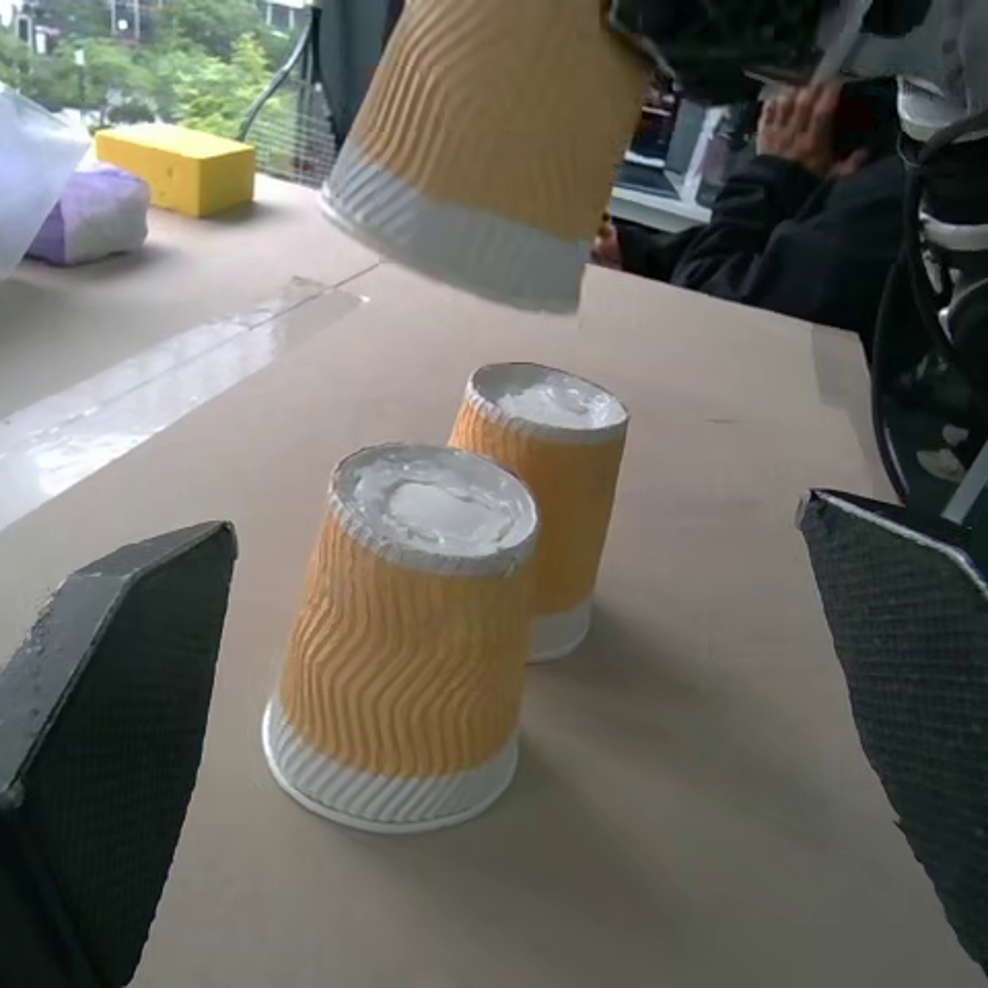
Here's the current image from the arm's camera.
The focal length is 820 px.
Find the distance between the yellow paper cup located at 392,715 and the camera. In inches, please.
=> Roughly 7.9 in.
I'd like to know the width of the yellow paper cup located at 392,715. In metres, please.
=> Somewhere near 0.059 m.
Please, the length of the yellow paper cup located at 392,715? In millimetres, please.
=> Approximately 100 mm.
